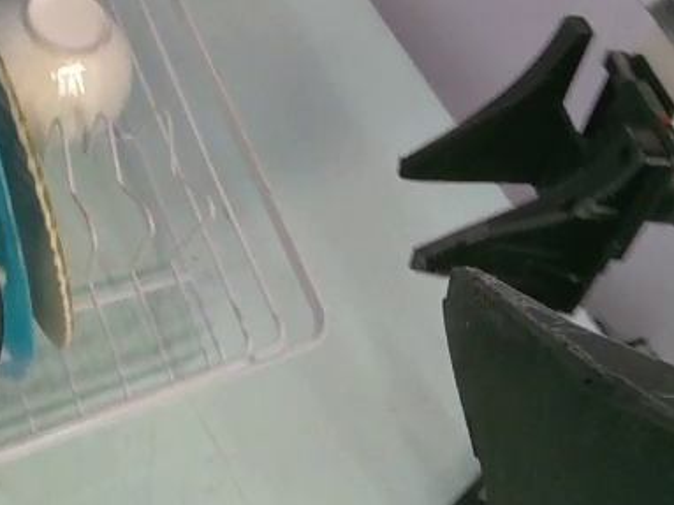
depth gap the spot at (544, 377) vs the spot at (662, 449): 1.1 in
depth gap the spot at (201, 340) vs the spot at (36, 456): 3.8 in
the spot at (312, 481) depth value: 20.7 in
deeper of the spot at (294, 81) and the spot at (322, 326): the spot at (294, 81)
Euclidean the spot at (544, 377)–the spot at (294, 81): 23.5 in
